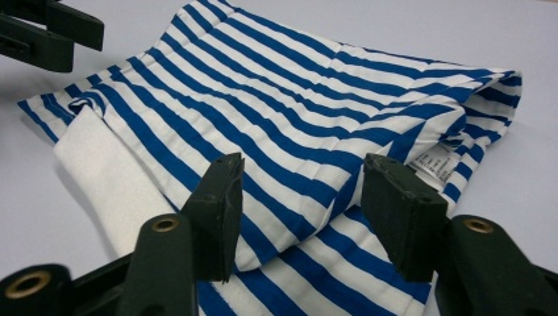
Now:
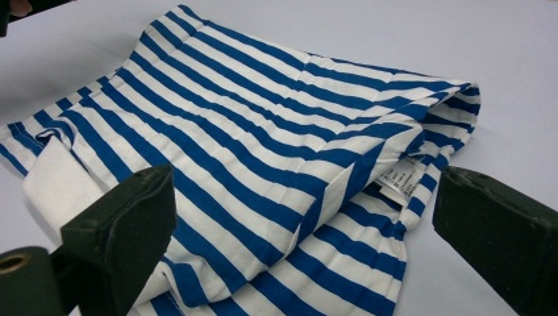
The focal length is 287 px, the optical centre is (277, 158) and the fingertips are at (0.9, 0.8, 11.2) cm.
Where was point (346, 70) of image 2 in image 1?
[379, 59]
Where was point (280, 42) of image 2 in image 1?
[311, 31]
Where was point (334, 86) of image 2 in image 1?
[366, 74]
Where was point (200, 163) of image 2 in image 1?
[231, 138]
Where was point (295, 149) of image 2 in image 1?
[327, 130]
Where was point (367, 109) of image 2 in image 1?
[401, 96]
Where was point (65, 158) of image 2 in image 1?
[97, 125]
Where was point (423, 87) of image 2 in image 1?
[462, 74]
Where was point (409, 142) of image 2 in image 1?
[451, 124]
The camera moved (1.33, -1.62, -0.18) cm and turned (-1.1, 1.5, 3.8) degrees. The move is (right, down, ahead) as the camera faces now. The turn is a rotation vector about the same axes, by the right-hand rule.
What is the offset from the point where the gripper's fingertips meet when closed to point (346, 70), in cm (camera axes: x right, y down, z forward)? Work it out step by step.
In image 1: (379, 59)
Lens distortion: small
With the camera's turn undone = (379, 59) rotated by (1.1, -1.5, -3.8) degrees = (364, 47)
Disparity in y = 47 - 70 = -23 px
Pixels from centre = 47 - 158 = -111 px
Depth = (focal length * move down - pixels from centre * move ahead) / disparity = (287 * (-1.62) - (-111) * (-0.18)) / (-23) = (-464.94 - 19.98) / (-23) = -484.92 / (-23) = 21.1 cm
Right of the camera = (x - centre x) * depth / focal length = (346 - 277) * 21.1 / 287 = 5.1 cm
Down from the camera = (y - centre y) * depth / focal length = (70 - 158) * 21.1 / 287 = -6.5 cm
From the fingertips = (right, down, depth) - fingertips = (5.1, -6.5, 21.1) - (0.9, 0.8, 11.2) = (4.2, -7.3, 9.9) cm
Between the fingers? no
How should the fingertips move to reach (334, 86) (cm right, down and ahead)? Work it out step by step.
In image 1: (366, 74)
Lens distortion: small
With the camera's turn undone = (366, 74) rotated by (1.1, -1.5, -3.8) degrees = (352, 63)
Disparity in y = 63 - 86 = -23 px
Pixels from centre = 63 - 158 = -95 px
Depth = (focal length * move down - pixels from centre * move ahead) / disparity = (287 * (-1.62) - (-95) * (-0.18)) / (-23) = (-464.94 - 17.1) / (-23) = -482.04 / (-23) = 21.0 cm
Right of the camera = (x - centre x) * depth / focal length = (334 - 277) * 21.0 / 287 = 4.2 cm
Down from the camera = (y - centre y) * depth / focal length = (86 - 158) * 21.0 / 287 = -5.3 cm
From the fingertips = (right, down, depth) - fingertips = (4.2, -5.3, 21.0) - (0.9, 0.8, 11.2) = (3.3, -6.1, 9.8) cm
Between the fingers? no
